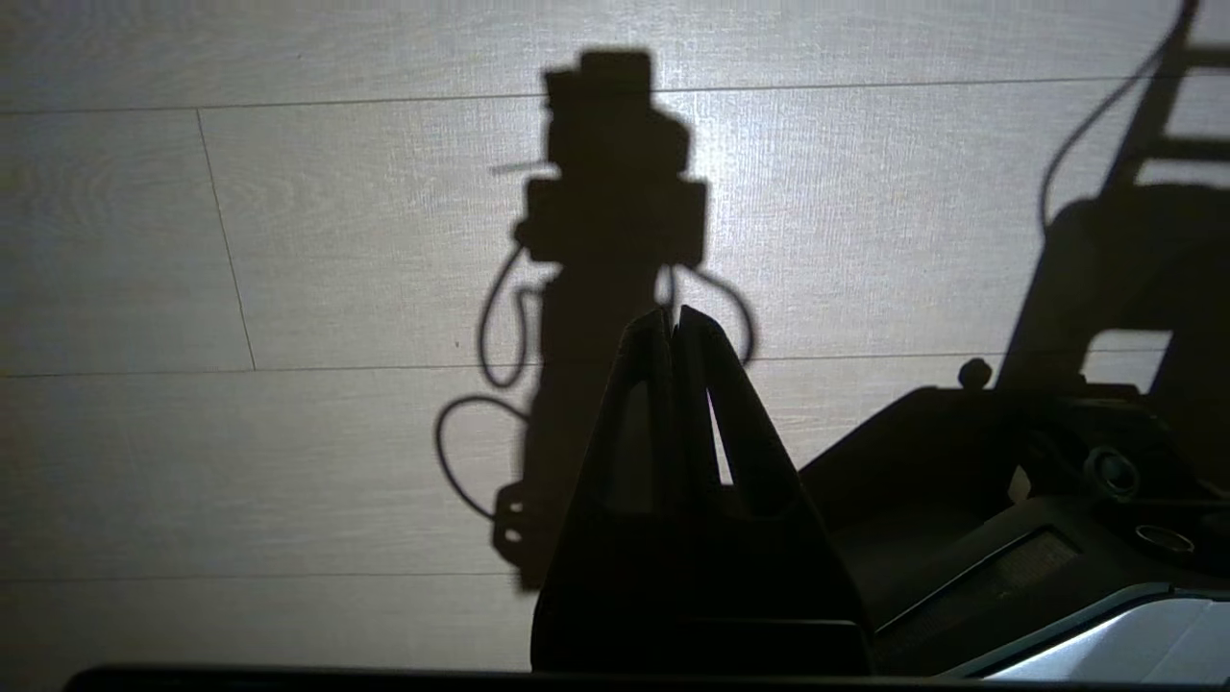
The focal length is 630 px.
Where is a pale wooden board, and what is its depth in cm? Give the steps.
Pixel: (117, 301)
Edges: (120, 114), (125, 370)
Span in the image = √((125 - 120)² + (370 - 114)²) = 256 px
True span ≈ 20.0 cm
Distance from the camera = focal length × true span / span in the image = 630 × 20.0 / 256 = 49.2 cm
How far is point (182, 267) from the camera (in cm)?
47.6
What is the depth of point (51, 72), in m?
0.432
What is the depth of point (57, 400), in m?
0.517
